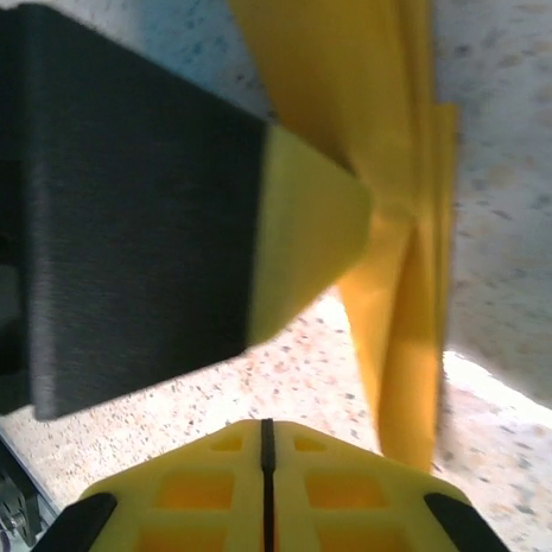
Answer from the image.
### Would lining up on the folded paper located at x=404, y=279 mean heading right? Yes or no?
Yes

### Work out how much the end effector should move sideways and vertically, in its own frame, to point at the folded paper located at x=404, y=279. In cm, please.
Go 3.1 cm right and 2.4 cm up.

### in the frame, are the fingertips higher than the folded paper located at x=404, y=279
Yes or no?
No.

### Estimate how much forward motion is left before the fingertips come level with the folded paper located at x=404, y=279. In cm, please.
It's 2.6 cm.

